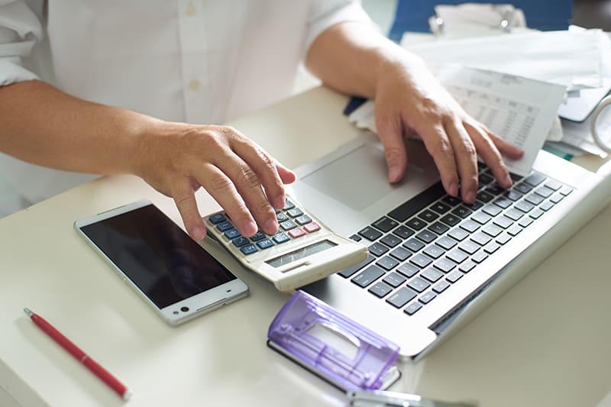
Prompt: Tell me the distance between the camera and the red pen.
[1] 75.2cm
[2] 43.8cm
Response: [1]

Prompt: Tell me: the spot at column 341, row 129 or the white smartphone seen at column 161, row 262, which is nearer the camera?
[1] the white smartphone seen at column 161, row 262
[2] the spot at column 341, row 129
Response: [1]

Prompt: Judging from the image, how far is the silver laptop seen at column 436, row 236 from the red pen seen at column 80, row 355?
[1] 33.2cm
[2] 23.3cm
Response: [1]

